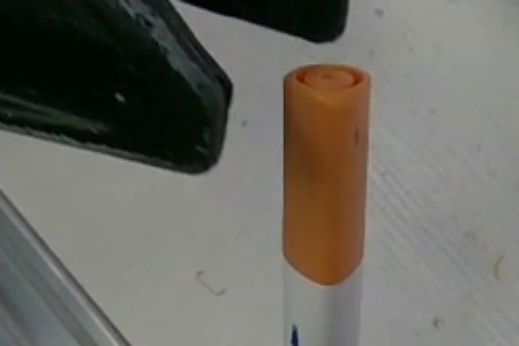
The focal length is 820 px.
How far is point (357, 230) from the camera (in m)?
0.123
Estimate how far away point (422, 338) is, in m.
0.323
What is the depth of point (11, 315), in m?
0.412
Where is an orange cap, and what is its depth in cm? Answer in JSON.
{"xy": [326, 99], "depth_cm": 10.9}
